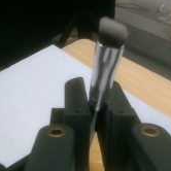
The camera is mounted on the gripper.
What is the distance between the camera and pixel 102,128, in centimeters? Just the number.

8.6

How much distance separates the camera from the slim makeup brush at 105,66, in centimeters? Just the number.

7.4

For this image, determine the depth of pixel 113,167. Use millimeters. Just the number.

83

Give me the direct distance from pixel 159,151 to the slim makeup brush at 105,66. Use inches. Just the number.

1.2

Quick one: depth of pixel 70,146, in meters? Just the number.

0.065

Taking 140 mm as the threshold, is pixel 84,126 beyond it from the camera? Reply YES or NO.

NO.

